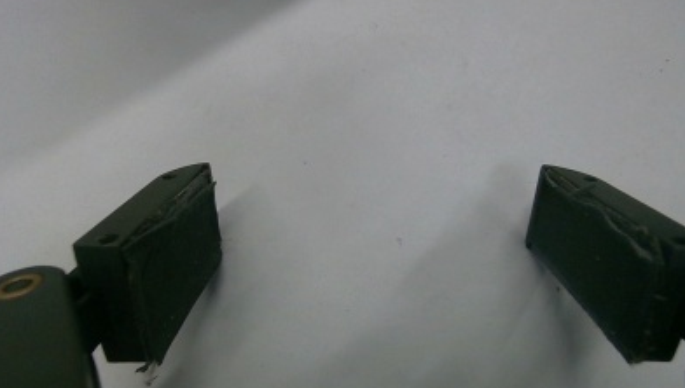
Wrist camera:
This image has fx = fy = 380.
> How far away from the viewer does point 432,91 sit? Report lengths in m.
The camera is 0.123 m from point 432,91.
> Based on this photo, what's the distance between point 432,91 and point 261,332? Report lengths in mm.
That's roughly 89 mm.
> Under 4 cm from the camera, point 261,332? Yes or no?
no
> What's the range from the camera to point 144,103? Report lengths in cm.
It's roughly 12.1 cm from the lens.
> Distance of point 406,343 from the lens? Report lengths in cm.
The depth is 9.2 cm.
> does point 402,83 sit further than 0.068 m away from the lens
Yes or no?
yes
